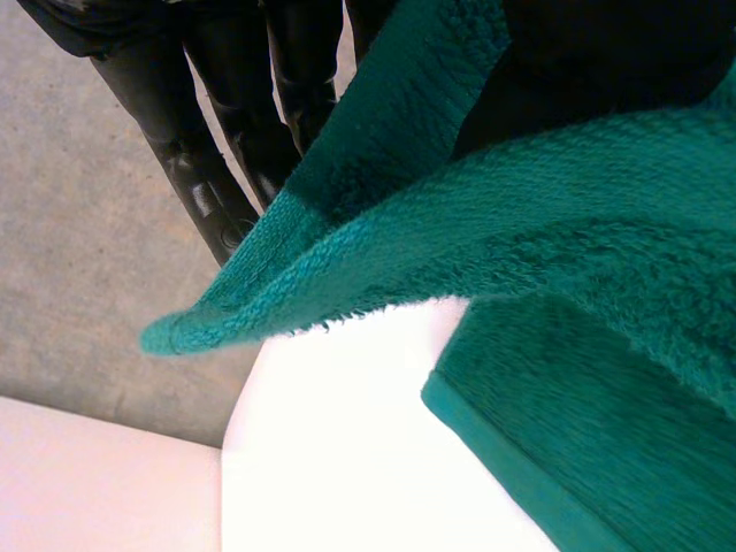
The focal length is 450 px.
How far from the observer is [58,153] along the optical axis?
48.2cm

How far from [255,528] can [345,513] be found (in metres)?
0.16

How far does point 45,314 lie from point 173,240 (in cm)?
16.5

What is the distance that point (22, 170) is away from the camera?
0.48m

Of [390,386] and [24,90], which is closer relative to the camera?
[390,386]

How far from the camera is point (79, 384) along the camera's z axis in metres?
0.55

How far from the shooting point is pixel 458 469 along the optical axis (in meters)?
0.18

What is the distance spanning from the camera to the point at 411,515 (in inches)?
7.81

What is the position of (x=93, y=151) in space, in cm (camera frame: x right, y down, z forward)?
(-30.3, -14.2, 49.2)

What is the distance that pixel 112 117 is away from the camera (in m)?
0.49

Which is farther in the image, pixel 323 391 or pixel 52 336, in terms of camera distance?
pixel 52 336

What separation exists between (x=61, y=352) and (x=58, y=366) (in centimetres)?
1.8

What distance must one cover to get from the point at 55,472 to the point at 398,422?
0.41 m

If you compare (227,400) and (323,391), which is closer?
(323,391)

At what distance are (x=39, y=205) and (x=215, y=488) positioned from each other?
37.2cm

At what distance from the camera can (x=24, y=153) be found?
1.553ft

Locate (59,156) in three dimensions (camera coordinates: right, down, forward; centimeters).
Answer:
(-33.5, -13.3, 48.3)

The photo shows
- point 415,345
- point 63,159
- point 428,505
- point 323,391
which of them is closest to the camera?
point 428,505

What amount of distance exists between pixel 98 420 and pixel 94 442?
5.6 centimetres

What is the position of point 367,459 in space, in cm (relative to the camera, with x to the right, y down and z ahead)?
(-0.1, 10.0, 25.0)

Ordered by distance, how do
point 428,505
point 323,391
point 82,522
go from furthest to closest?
point 82,522, point 323,391, point 428,505

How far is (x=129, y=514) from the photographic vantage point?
1.432ft

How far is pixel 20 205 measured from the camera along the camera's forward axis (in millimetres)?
483
